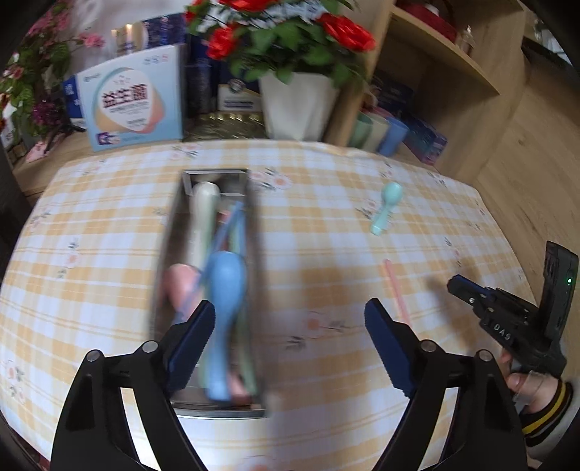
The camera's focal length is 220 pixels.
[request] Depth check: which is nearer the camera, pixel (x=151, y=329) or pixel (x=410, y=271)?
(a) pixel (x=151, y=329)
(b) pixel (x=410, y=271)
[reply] (a)
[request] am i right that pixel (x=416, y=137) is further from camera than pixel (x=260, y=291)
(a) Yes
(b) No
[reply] (a)
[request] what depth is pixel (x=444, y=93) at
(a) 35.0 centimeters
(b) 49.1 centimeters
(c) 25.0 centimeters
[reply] (b)
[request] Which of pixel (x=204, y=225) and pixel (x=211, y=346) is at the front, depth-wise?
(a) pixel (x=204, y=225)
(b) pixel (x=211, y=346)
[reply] (b)
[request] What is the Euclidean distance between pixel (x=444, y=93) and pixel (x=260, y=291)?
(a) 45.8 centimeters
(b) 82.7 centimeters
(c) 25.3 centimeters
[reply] (b)
